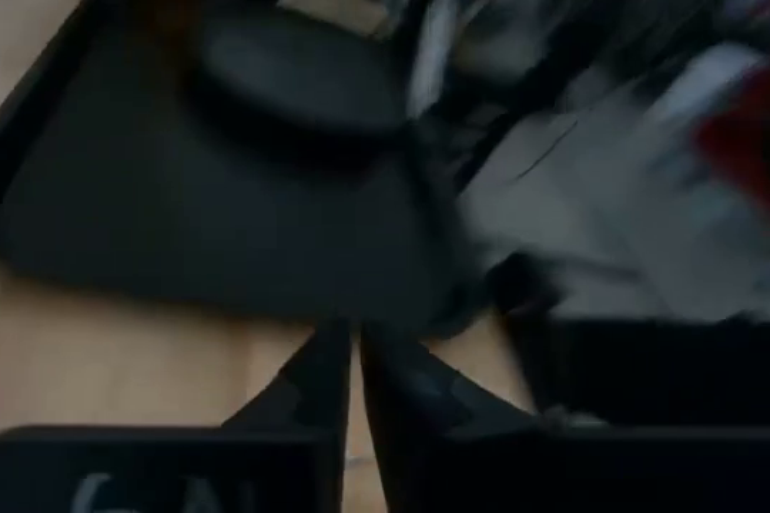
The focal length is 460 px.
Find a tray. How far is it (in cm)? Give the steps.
Location: (110, 194)
Endpoints: (6, 103), (454, 333)
Size in pixels = √((454 − 6)² + (333 − 103)²) = 504 px
Physical size ≈ 34.1 cm
Depth = focal length × physical size / size in pixels = 460 × 34.1 / 504 = 31.1 cm
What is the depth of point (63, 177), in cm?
31.1
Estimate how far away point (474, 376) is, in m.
0.324
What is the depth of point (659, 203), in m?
2.721
